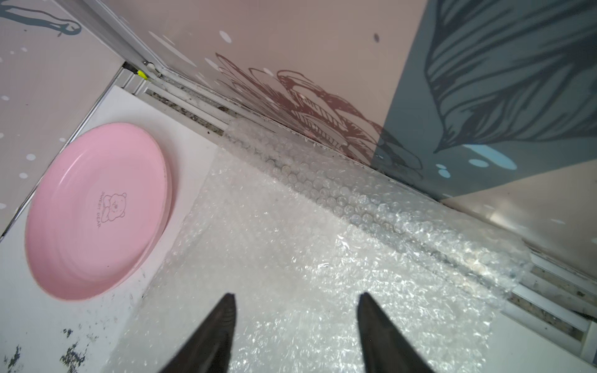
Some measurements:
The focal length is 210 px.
Query: If you covered the half of the photo that doesn't show the part of the pink plate at pixel (100, 205), which half would stay visible, right or left?
Result: left
Query: Mirror this picture across its vertical midline: is the pink plate at pixel (100, 205) now right or left of centre?
Result: right
